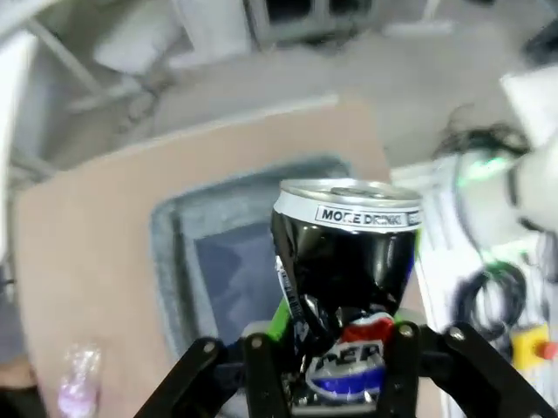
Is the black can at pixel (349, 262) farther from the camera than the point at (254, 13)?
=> No
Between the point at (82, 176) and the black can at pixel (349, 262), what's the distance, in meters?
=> 0.454 m
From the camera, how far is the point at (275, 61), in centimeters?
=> 123.4 cm
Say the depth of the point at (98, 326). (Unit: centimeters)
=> 36.6 cm
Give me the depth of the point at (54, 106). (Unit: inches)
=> 48.6 in
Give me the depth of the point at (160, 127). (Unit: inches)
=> 47.2 in
